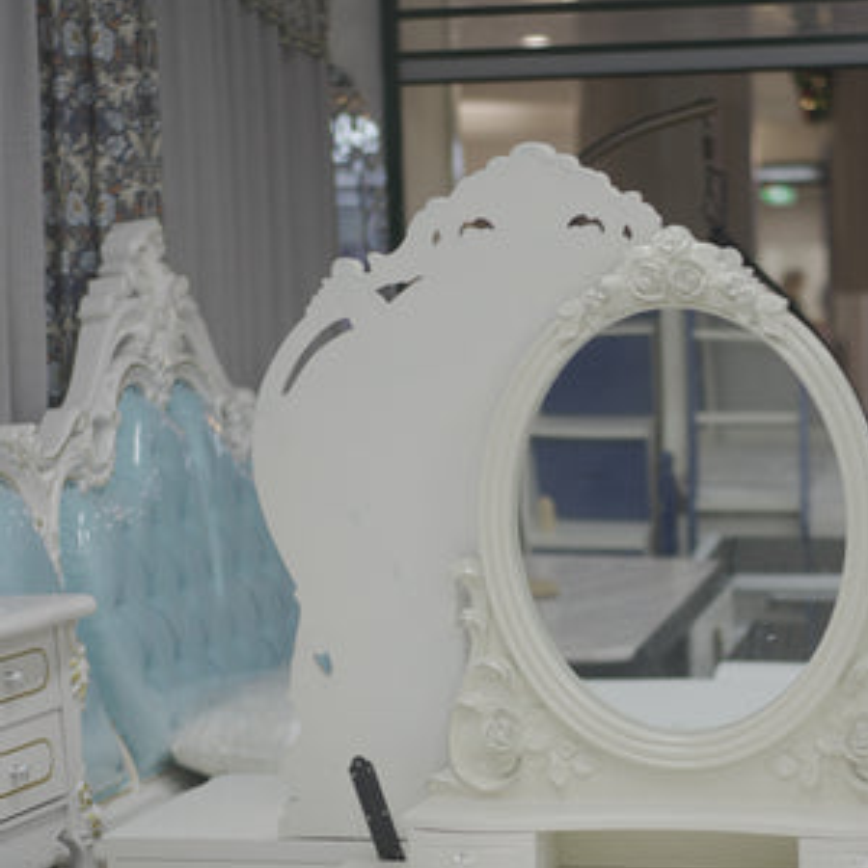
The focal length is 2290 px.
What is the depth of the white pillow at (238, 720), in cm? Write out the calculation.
Edge pixels: (174, 737), (290, 737)
Actual size: about 22.0 cm
Apparent size = 290 - 174 = 116 px
Depth = focal length * actual size / apparent size = 2290 * 22.0 / 116 = 434.3 cm
